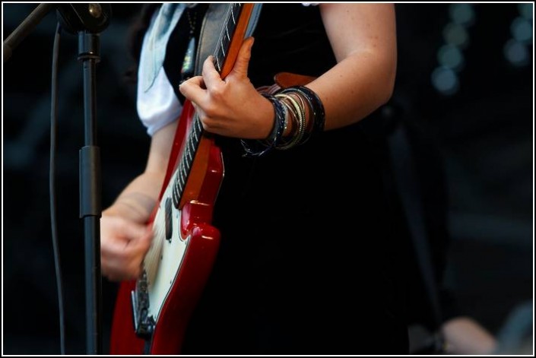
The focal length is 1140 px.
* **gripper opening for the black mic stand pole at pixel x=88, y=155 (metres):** 0.02
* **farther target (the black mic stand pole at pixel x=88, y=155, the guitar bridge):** guitar bridge
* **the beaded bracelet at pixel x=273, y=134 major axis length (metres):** 0.07
